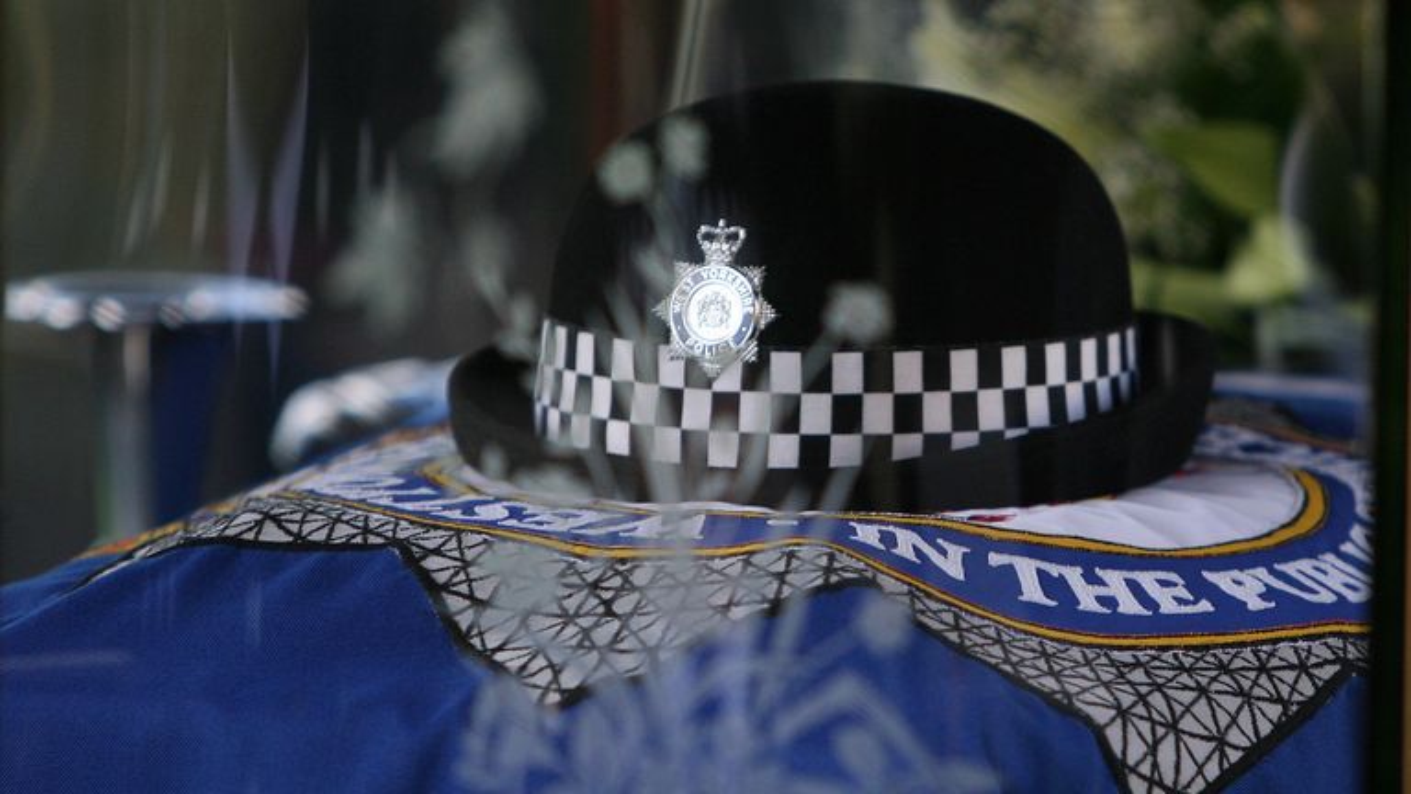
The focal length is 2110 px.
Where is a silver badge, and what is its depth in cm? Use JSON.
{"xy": [717, 304], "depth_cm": 68.6}
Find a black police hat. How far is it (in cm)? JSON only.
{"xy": [847, 320], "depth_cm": 68.6}
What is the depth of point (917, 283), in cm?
68.4
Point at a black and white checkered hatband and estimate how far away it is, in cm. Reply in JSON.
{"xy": [822, 397], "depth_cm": 68.8}
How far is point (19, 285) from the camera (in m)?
0.652
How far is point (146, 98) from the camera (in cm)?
63.7
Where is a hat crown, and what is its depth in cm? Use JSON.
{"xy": [864, 215], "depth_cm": 68.0}
